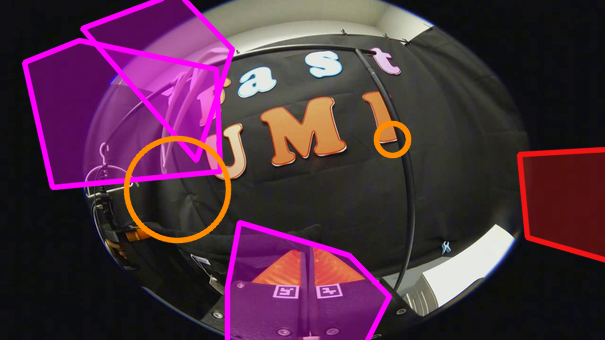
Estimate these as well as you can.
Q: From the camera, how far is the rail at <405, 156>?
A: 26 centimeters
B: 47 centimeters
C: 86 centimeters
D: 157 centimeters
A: A
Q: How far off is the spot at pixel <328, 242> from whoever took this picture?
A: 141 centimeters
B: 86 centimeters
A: B
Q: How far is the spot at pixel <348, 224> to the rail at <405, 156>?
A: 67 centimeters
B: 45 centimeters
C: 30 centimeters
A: A
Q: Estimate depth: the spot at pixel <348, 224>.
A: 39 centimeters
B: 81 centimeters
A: B
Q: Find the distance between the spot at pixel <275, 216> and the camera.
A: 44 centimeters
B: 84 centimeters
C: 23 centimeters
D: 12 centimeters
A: B
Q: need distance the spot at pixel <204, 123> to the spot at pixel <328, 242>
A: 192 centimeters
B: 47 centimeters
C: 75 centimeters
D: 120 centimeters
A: D
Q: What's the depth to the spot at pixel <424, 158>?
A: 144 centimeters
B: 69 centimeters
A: B
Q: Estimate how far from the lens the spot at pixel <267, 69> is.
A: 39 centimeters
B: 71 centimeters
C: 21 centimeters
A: B
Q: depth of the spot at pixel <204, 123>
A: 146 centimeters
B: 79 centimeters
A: B
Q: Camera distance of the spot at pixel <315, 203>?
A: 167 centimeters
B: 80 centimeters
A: B
